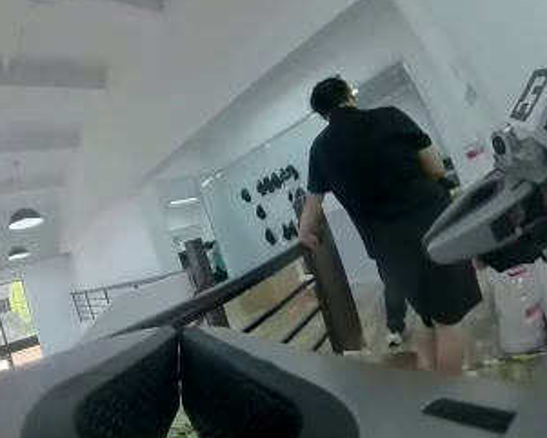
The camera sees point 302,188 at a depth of 404.9 centimetres.
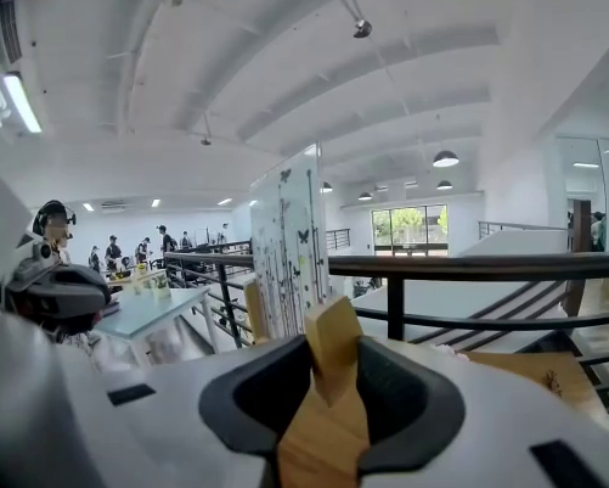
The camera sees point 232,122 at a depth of 361.7 centimetres.
